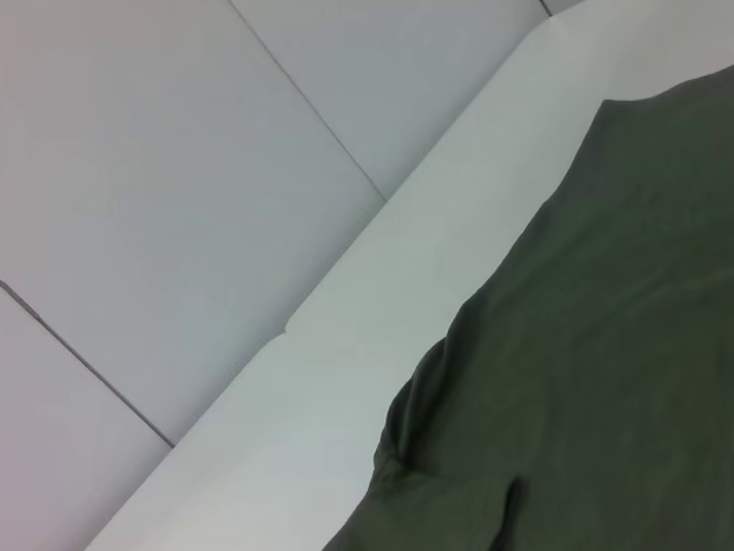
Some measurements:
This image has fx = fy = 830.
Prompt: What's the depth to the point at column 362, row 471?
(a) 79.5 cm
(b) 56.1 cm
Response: (b) 56.1 cm

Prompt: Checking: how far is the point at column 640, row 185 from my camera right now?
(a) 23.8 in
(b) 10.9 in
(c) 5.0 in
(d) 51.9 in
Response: (a) 23.8 in

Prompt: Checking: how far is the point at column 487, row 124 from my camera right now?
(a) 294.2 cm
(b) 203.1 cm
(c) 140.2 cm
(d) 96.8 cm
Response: (d) 96.8 cm

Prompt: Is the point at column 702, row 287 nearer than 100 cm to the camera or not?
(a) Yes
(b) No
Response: (a) Yes

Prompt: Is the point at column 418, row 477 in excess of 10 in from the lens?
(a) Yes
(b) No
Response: (a) Yes

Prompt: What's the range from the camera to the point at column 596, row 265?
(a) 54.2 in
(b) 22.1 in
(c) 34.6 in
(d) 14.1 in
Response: (b) 22.1 in

